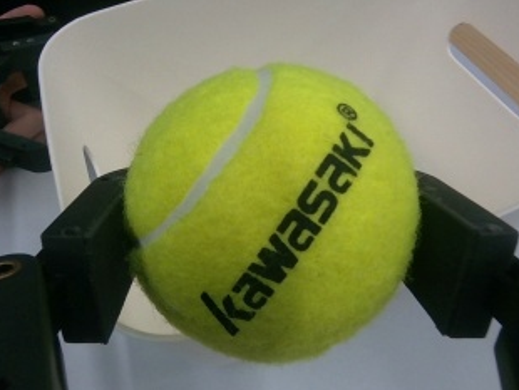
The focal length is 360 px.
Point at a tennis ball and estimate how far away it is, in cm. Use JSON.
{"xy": [272, 195], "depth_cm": 6.7}
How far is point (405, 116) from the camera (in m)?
0.30
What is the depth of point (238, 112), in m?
0.07
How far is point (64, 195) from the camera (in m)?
0.14
